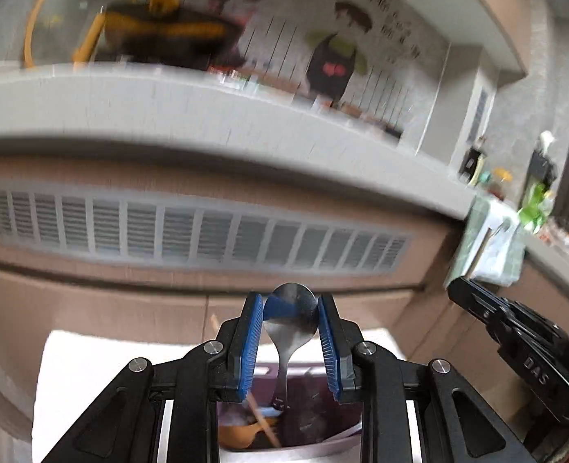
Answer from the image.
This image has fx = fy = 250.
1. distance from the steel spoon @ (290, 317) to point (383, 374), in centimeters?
5.9
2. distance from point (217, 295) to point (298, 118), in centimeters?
22.6
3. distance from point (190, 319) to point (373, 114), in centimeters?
90.9
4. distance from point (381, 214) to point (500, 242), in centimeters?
47.0
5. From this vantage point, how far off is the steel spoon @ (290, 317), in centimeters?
11.6
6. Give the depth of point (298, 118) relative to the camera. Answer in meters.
0.193
